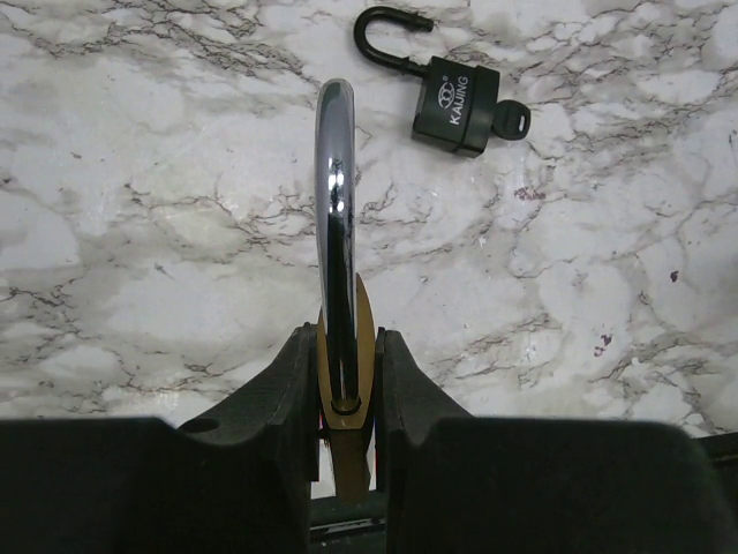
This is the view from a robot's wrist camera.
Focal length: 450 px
depth at point column 678, row 335 = 0.369 metres
measured depth of point column 569, row 210 = 0.341 metres
closest to lens, point column 577, row 341 or point column 278, row 68 = point column 278, row 68
point column 330, row 55 depth estimate = 0.299 metres
Euclidean distance point column 16, row 209 to point column 278, row 68 = 0.181 metres
